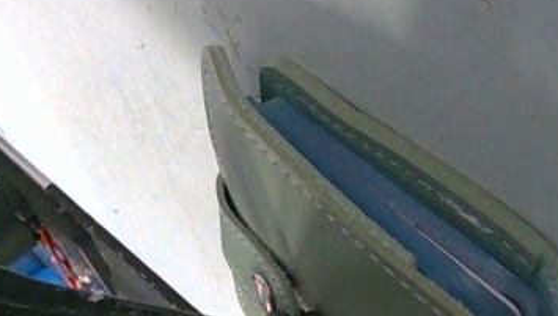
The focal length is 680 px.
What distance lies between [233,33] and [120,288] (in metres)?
0.32

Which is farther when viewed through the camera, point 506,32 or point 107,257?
point 107,257

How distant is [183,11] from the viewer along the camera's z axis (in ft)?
0.45

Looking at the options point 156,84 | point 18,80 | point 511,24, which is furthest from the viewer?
point 18,80

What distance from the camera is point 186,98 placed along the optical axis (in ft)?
0.54

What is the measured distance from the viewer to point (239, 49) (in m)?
0.13

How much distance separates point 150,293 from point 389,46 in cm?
29.4

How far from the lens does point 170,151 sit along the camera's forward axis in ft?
0.65

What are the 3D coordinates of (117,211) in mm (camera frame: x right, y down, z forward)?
(-73, 25, 308)

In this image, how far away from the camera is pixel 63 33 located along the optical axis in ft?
0.67

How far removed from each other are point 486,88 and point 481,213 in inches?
0.75

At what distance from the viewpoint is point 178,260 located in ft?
0.91

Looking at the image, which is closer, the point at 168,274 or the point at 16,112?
the point at 168,274

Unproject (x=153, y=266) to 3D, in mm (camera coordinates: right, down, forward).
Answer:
(-61, 53, 326)

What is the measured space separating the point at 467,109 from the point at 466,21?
0.044 feet

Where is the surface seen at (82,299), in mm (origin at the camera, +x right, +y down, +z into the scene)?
(-38, 27, 130)

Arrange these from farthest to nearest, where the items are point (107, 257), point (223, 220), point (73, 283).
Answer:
point (73, 283)
point (107, 257)
point (223, 220)

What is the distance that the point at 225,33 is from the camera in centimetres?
13.0

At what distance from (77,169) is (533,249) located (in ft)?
0.84

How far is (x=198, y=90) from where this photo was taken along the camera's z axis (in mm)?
155

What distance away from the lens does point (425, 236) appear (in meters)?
0.10

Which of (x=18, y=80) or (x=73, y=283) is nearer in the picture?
(x=18, y=80)
